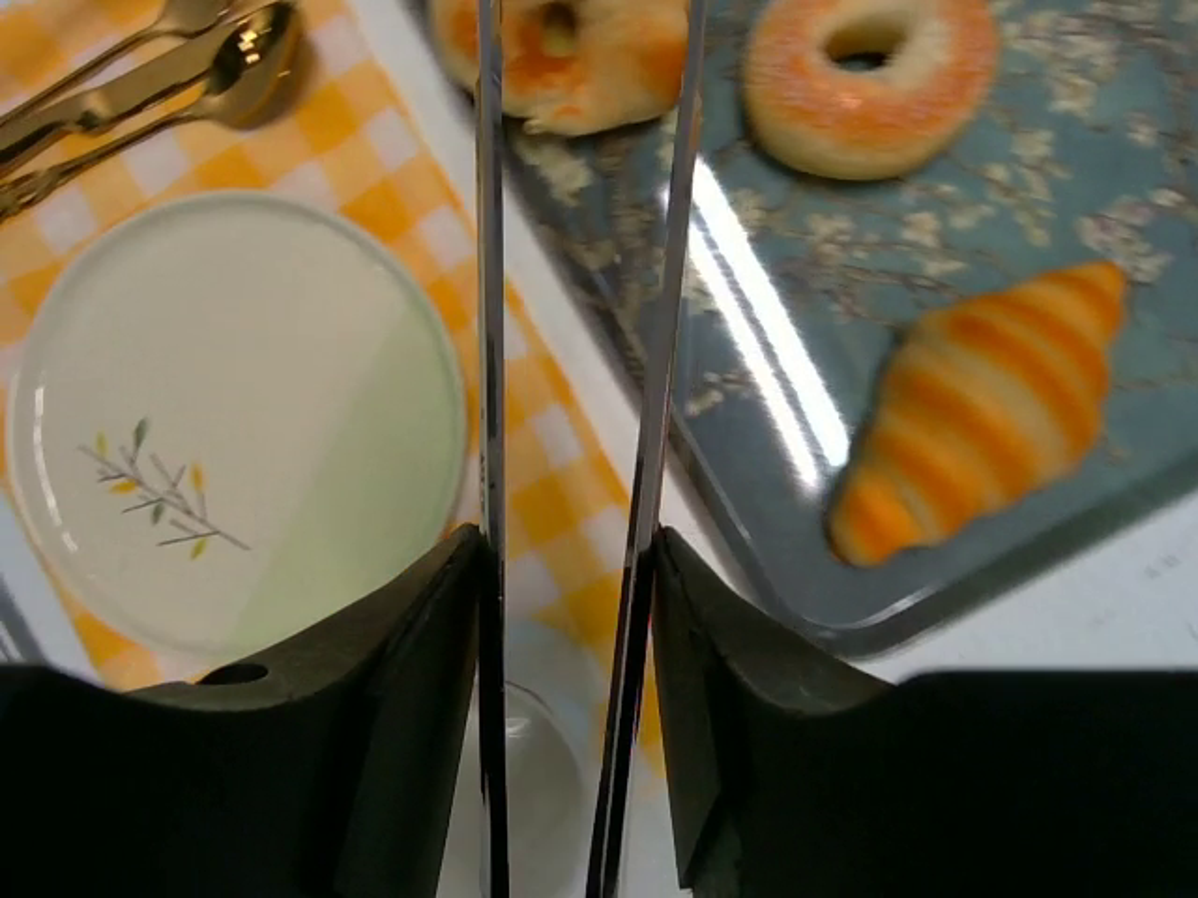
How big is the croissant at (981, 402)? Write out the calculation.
Real size ~ 12.0 cm
Opposite edges: (841, 479), (1120, 326)
Size in the image = sqrt((1120 - 841)**2 + (479 - 326)**2) = 318 px
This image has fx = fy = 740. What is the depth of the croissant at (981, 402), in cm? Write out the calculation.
Distance from the camera = focal length * real size / size in the image = 740 * 12.0 / 318 = 27.9 cm
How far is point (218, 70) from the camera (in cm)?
31.5
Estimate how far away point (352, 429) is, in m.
0.327
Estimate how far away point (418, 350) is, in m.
0.323
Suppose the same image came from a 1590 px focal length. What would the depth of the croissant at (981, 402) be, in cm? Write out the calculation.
Distance from the camera = focal length * real size / size in the image = 1590 * 12.0 / 318 = 60.0 cm
